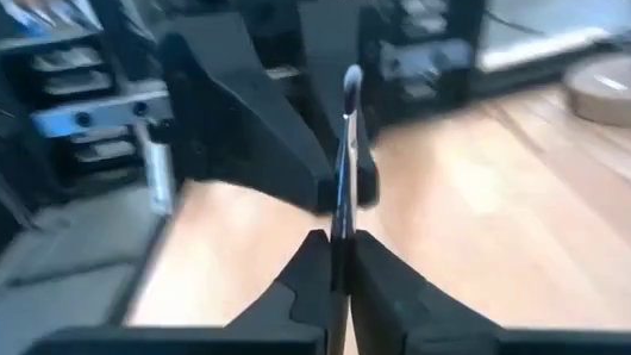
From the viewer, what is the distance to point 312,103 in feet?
0.382

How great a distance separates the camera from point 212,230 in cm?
51.2

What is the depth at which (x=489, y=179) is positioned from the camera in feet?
1.476

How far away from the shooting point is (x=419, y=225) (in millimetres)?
415

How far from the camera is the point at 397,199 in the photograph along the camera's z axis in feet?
1.527

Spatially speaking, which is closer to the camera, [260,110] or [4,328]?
[260,110]

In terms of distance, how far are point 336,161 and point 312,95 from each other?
0.086 ft

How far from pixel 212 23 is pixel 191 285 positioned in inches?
13.98

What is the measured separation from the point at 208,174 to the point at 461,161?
1.333 ft

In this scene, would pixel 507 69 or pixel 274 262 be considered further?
pixel 507 69

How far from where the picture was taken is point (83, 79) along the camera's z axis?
0.152m

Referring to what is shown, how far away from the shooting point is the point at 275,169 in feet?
0.396

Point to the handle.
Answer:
(337, 219)

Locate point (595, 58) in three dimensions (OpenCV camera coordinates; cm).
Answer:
(43.1, -18.2, 61.9)

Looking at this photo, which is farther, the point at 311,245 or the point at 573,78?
the point at 573,78

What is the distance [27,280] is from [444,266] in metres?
2.716

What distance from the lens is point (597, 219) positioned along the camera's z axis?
0.360 meters

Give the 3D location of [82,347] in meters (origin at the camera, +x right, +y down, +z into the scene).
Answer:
(-0.021, 0.015, 0.033)
